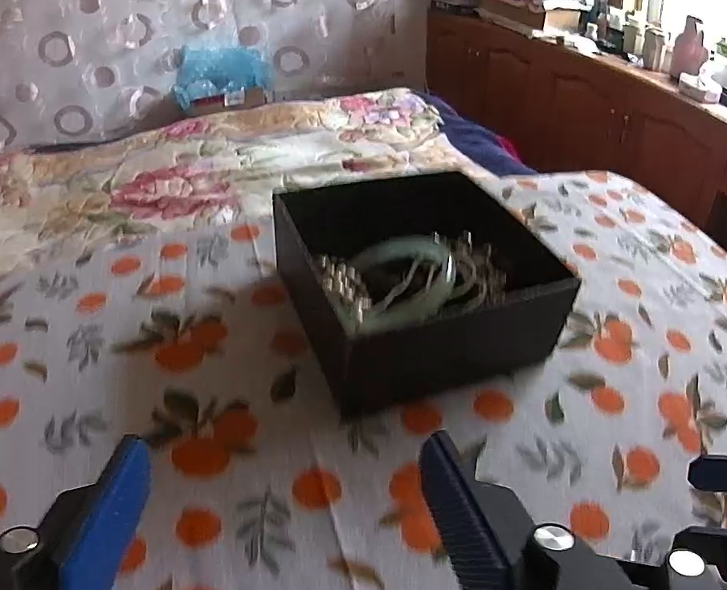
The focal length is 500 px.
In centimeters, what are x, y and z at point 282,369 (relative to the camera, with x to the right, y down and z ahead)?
(-4.2, 3.9, 25.1)

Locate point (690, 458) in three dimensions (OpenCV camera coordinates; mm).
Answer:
(183, 84, 216)

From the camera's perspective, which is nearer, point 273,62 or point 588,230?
point 588,230

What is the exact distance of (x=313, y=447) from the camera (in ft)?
0.71

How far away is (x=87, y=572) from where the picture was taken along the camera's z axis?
0.06 meters

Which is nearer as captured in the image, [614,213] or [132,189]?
[614,213]

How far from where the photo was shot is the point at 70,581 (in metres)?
0.06

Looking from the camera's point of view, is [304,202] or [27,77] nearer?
[304,202]

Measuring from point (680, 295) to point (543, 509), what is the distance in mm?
231

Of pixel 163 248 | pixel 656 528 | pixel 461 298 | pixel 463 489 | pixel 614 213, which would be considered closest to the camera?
pixel 463 489

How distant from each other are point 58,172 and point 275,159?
0.57 meters

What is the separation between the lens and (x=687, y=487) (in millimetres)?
202

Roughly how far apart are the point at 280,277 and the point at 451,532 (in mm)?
235

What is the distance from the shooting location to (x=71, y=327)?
0.858ft

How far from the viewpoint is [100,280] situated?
0.30 metres

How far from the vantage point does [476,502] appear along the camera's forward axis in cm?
8.4

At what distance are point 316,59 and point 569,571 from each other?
216.9 centimetres

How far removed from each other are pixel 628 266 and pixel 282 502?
0.31 metres

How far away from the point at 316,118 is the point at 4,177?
858 millimetres

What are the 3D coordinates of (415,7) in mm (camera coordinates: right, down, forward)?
(282, -1307, 1983)

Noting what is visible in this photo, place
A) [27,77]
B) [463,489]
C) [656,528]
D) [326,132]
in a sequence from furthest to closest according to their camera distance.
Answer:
[27,77]
[326,132]
[656,528]
[463,489]

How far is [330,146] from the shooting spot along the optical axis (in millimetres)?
1199

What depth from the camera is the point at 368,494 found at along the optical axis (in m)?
0.20
